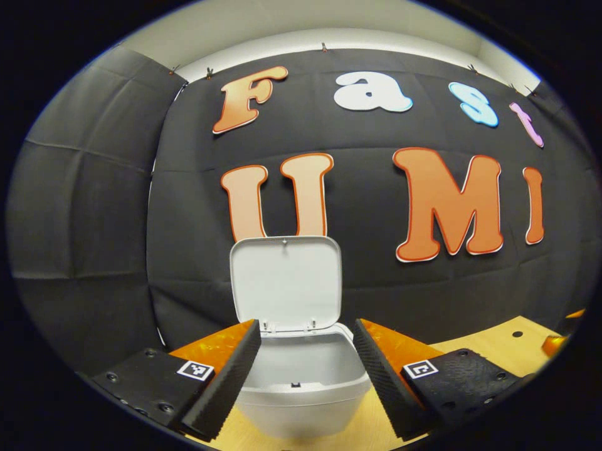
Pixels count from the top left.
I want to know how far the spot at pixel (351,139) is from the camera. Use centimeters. 50.4 cm
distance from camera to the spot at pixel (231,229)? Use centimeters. 61.6 cm
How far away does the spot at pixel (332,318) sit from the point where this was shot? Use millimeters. 370 mm
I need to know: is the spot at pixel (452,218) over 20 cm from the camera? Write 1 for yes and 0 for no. 1
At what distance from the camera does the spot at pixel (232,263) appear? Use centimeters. 35.3 cm
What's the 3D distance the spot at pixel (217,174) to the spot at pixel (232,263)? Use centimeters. 41.3 cm
